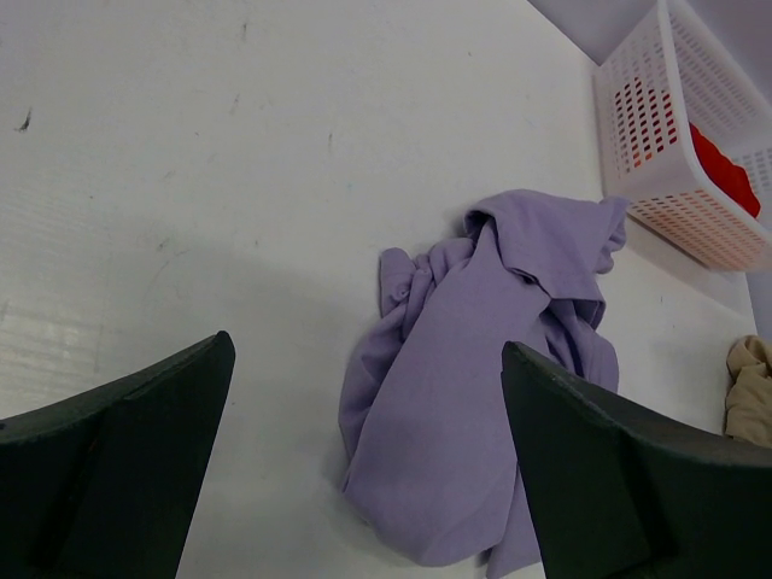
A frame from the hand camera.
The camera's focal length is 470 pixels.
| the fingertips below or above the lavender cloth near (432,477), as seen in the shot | above |
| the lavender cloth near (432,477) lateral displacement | right: 3.0 cm |
